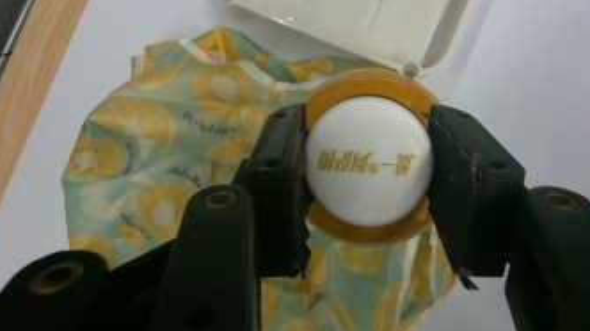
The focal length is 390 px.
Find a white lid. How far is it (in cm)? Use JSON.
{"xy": [366, 143], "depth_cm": 9.5}
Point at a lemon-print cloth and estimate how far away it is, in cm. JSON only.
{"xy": [167, 136], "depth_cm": 26.0}
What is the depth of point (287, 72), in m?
0.271
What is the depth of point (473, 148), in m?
0.081
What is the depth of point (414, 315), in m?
0.290
